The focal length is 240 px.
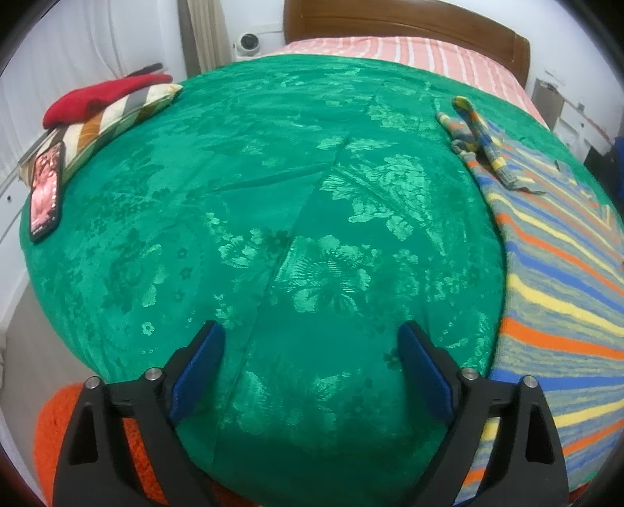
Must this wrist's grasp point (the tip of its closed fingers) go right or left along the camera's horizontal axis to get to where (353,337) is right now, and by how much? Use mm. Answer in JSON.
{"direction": "right", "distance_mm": 23}

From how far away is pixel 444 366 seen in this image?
0.072 metres

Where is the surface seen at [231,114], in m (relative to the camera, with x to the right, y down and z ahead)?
(-0.110, -0.205, 0.291)

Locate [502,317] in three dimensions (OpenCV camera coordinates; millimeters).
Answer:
(119, 37, 108)

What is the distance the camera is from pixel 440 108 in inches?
13.73

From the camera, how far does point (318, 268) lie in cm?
13.5

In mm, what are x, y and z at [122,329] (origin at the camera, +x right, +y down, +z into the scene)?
(-114, 44, 110)

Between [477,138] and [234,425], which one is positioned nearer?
[234,425]

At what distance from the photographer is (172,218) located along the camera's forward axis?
0.161 metres

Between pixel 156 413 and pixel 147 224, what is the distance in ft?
0.507

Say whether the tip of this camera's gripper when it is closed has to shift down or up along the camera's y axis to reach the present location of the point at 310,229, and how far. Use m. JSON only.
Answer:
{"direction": "up", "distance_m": 0.053}

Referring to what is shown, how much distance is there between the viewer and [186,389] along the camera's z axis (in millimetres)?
68

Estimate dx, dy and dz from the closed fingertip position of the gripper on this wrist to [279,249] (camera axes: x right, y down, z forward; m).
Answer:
(-0.017, -0.039, 0.012)

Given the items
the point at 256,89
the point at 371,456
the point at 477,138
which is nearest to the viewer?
the point at 371,456

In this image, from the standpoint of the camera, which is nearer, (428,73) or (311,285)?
(311,285)

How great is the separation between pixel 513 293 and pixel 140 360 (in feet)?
0.745

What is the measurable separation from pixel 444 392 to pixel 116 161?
1.312 ft

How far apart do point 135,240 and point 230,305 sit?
103mm

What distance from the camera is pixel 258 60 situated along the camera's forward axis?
2.460 ft

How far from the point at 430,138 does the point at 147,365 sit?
348 mm

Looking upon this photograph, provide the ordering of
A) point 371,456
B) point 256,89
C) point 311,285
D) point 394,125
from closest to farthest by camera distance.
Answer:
point 371,456, point 311,285, point 394,125, point 256,89

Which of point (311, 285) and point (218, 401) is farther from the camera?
point (311, 285)

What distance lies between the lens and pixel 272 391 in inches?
3.81

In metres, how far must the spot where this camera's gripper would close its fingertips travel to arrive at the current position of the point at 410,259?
0.071

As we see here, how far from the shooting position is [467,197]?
0.571ft

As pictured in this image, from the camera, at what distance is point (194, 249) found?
0.143 metres

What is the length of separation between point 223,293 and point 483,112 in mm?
672
